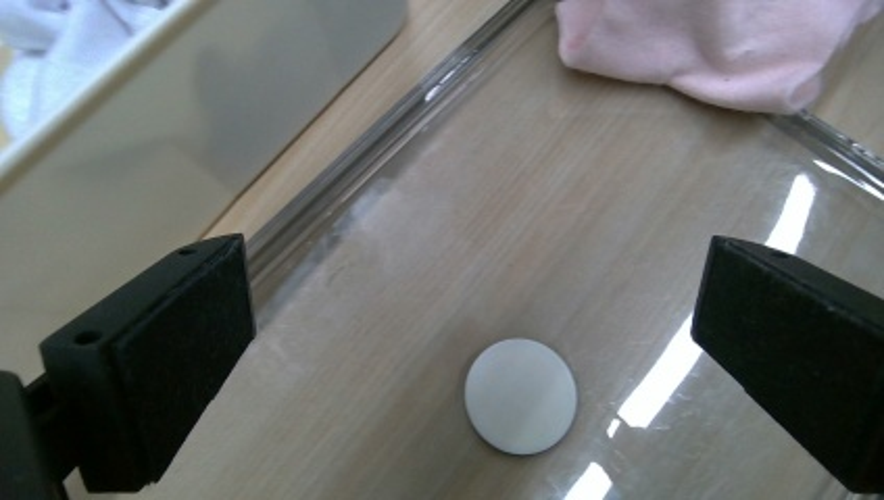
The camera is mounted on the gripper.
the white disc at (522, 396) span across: 3.5 cm.
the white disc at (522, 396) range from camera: 14.4 cm.
